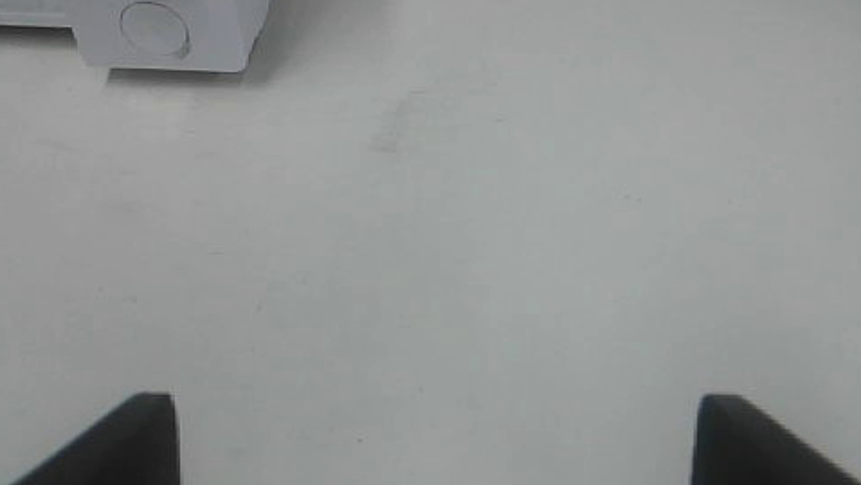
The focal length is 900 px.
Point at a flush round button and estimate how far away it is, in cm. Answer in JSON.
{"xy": [154, 29], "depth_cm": 49.7}
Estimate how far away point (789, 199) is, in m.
0.483
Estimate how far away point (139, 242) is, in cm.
45.6
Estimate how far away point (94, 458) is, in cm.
9.5
